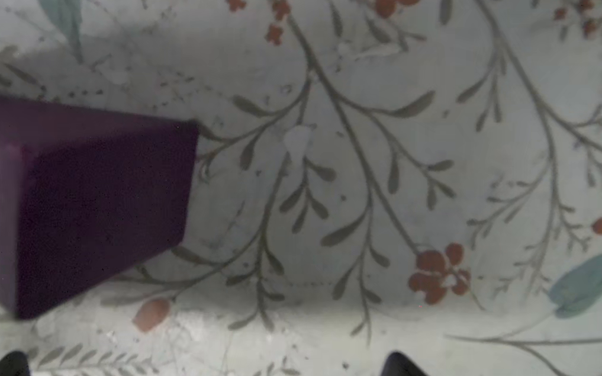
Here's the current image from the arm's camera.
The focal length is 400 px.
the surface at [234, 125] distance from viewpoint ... 90 mm
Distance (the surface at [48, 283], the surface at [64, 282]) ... 4 mm
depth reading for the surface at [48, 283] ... 61 mm
